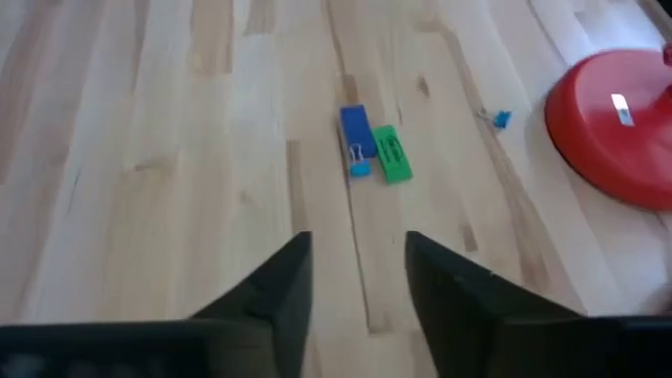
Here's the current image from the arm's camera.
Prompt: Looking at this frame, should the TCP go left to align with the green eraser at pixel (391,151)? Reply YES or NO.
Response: NO.

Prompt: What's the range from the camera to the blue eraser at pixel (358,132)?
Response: 28 cm.

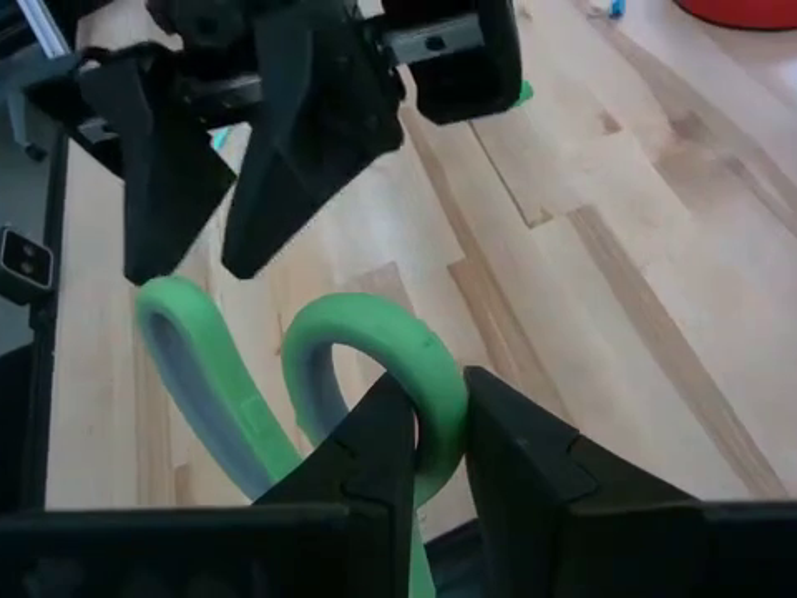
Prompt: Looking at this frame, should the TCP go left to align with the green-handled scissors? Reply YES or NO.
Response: YES.

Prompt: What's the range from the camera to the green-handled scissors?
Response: 9 cm.

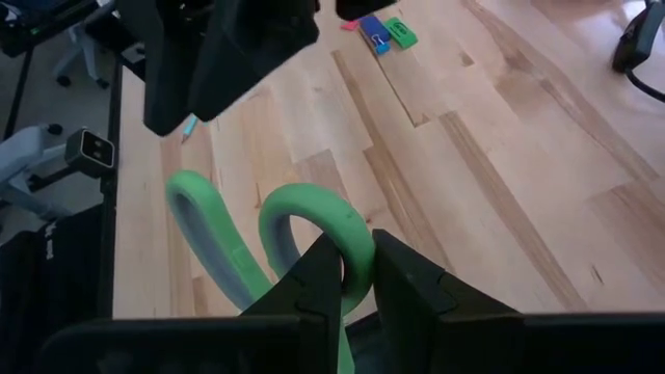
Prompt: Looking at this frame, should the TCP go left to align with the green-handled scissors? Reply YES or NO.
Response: YES.

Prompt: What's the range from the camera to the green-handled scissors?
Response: 9 cm.

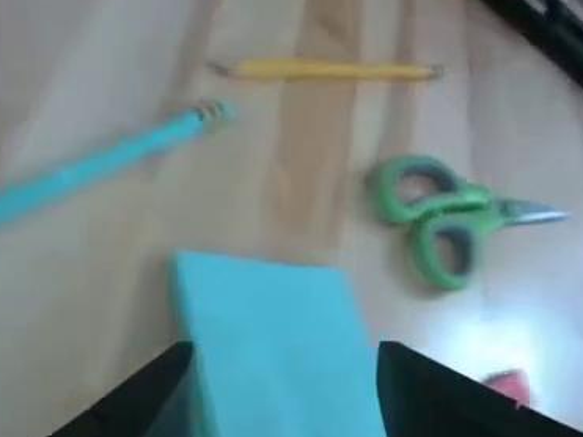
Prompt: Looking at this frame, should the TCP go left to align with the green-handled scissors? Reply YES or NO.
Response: NO.

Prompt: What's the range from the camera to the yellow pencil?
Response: 26 cm.

